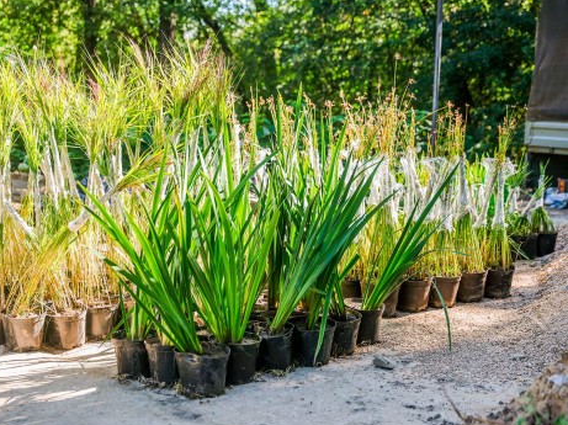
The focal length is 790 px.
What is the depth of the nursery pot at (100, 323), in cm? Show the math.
Endpoints: (101, 306), (101, 340)
True span: about 17.1 cm
Apparent span = 340 - 306 = 34 px
Distance = focal length * true span / apparent span = 790 * 17.1 / 34 = 397.3 cm
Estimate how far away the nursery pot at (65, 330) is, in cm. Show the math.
Endpoints: (45, 330), (85, 330)
True span: about 19.6 cm
Apparent span = 85 - 45 = 40 px
Distance = focal length * true span / apparent span = 790 * 19.6 / 40 = 387.1 cm
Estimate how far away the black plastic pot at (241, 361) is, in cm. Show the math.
Endpoints: (244, 338), (242, 384)
True span: about 19.3 cm
Apparent span = sqrt((244 - 242)^2 + (384 - 338)^2) = 46 px
Distance = focal length * true span / apparent span = 790 * 19.3 / 46 = 331.5 cm
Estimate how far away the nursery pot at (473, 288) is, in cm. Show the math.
Endpoints: (471, 272), (471, 302)
True span: about 18.8 cm
Apparent span = 302 - 272 = 30 px
Distance = focal length * true span / apparent span = 790 * 18.8 / 30 = 495.1 cm
